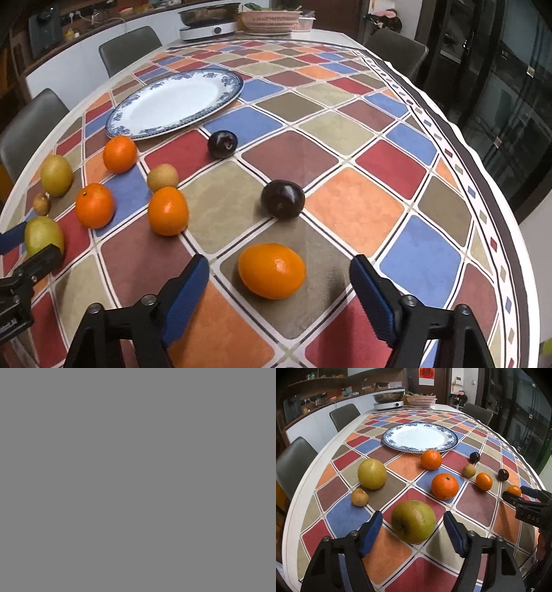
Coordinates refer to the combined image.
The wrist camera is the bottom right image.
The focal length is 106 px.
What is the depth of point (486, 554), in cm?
9.5
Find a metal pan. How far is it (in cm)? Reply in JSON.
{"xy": [388, 397], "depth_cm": 56.1}
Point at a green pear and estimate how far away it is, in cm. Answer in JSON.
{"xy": [413, 521], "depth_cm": 9.2}
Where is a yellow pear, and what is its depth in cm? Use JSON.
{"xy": [372, 474], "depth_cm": 14.3}
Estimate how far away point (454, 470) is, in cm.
19.8
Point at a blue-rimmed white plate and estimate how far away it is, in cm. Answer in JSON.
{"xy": [420, 437], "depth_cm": 28.2}
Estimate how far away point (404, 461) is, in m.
0.21
